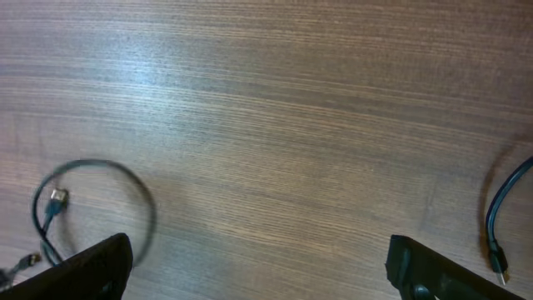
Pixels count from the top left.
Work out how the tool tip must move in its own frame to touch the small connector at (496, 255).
right 212 mm / down 118 mm / forward 112 mm
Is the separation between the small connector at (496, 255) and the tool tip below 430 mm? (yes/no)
yes
